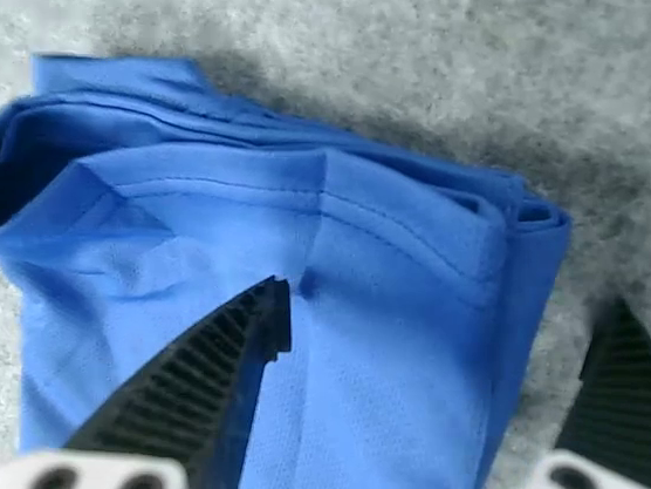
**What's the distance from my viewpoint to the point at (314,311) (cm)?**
12.7 cm.

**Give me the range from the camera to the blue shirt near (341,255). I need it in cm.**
12.1 cm.

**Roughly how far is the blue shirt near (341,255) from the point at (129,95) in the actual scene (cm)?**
6.9 cm.

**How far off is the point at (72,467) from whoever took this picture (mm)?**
75 mm.

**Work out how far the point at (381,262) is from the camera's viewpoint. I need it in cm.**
11.6 cm.

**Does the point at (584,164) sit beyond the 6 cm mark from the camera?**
Yes.

